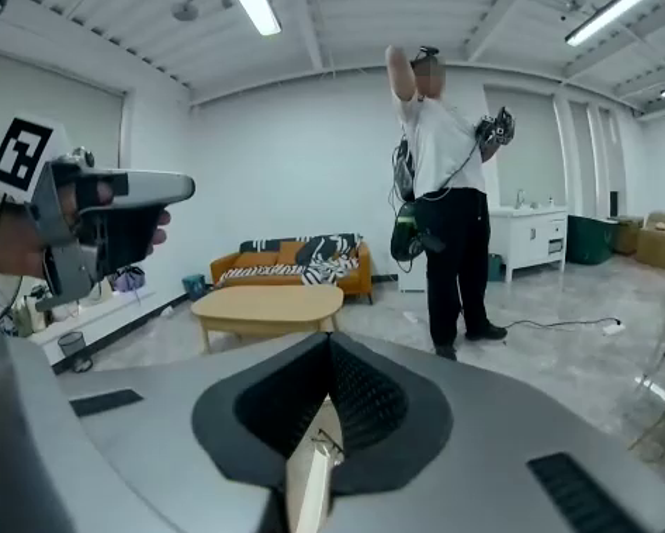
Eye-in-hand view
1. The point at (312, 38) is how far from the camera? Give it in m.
1.363 metres.
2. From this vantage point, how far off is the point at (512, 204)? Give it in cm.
230.4 centimetres.
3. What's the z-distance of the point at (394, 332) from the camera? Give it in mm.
1652 millimetres.
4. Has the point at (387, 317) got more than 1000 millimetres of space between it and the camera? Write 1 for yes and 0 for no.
1
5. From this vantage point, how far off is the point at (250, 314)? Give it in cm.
115.9 centimetres.
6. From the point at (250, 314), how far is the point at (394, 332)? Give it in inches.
42.9 inches.
